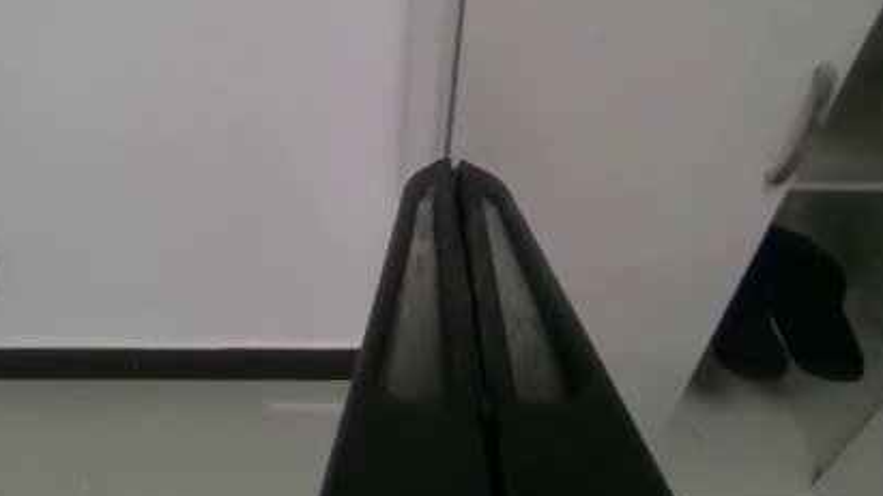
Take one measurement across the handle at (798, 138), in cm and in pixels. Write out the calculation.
True size ≈ 10.1 cm
Endpoints: (778, 185), (832, 66)
Size in the image = √((832 - 778)² + (185 - 66)²) = 131 px
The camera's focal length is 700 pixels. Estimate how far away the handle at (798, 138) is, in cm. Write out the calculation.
Distance from the camera = focal length · true size / size in the image = 700 · 10.1 / 131 = 54.0 cm
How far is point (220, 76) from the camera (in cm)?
83.5
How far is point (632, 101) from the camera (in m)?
0.496
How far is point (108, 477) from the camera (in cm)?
108.7
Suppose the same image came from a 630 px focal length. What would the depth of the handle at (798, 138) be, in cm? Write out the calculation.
Distance from the camera = focal length · true size / size in the image = 630 · 10.1 / 131 = 48.6 cm
